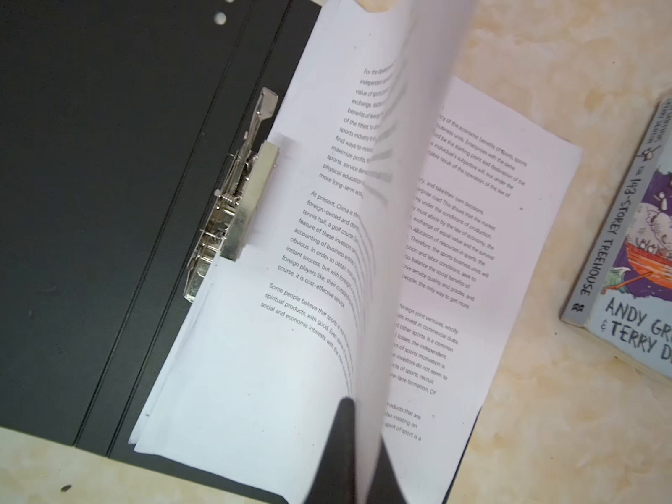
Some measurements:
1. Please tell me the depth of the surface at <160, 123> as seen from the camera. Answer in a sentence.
Seen from the camera, the surface at <160, 123> lies at a depth of 0.185 m.
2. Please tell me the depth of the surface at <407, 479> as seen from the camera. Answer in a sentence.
Seen from the camera, the surface at <407, 479> lies at a depth of 0.208 m.
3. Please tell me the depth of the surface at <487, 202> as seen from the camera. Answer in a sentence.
Seen from the camera, the surface at <487, 202> lies at a depth of 0.204 m.
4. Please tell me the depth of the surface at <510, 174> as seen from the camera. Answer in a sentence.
Seen from the camera, the surface at <510, 174> lies at a depth of 0.206 m.
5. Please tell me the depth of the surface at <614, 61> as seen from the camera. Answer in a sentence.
Seen from the camera, the surface at <614, 61> lies at a depth of 0.215 m.
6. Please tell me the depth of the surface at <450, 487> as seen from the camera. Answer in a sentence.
Seen from the camera, the surface at <450, 487> lies at a depth of 0.212 m.
